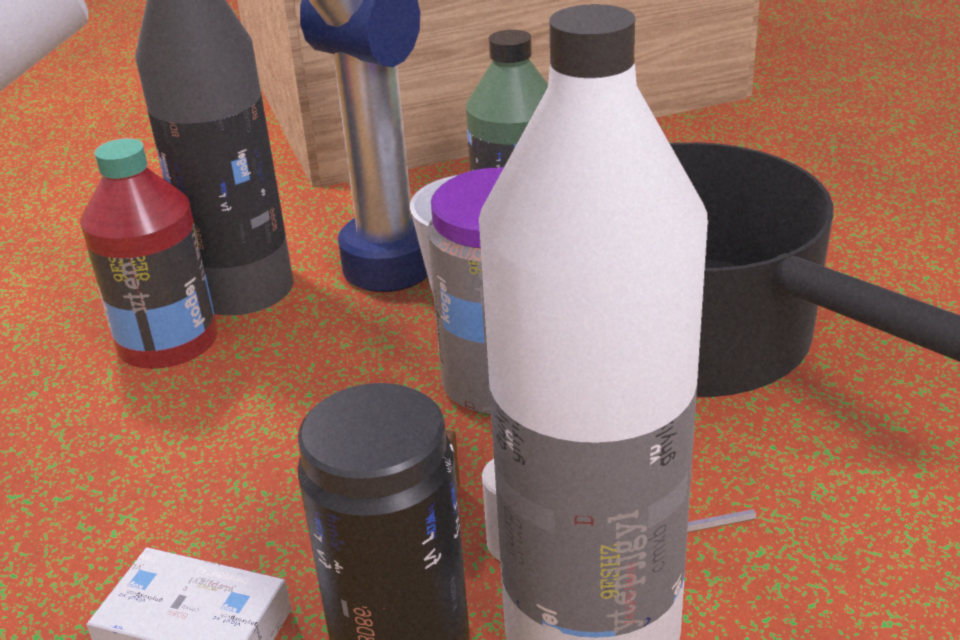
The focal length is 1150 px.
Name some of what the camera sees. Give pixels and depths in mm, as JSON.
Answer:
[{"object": "bottle", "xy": [146, 261], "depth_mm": 731}]

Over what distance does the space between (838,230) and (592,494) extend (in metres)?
0.488

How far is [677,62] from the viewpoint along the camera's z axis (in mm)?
1039

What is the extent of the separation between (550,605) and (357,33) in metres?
0.391

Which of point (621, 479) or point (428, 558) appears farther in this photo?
point (428, 558)

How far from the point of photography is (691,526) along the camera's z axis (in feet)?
2.037

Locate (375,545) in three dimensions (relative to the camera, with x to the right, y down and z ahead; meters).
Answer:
(-0.044, 0.095, 0.483)

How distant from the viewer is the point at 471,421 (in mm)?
712

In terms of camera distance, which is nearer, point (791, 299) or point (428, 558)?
point (428, 558)

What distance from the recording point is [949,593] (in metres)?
0.579

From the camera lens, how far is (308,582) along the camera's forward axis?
609mm

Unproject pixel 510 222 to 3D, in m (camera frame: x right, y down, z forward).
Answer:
(0.011, -0.036, 0.423)

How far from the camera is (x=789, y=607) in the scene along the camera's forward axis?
57.7 centimetres

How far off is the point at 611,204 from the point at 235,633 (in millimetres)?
291

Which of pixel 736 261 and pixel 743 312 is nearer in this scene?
pixel 743 312

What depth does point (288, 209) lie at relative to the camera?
0.954 metres

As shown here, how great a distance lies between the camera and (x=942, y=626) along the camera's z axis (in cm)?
56.2

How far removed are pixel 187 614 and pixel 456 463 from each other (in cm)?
16.9
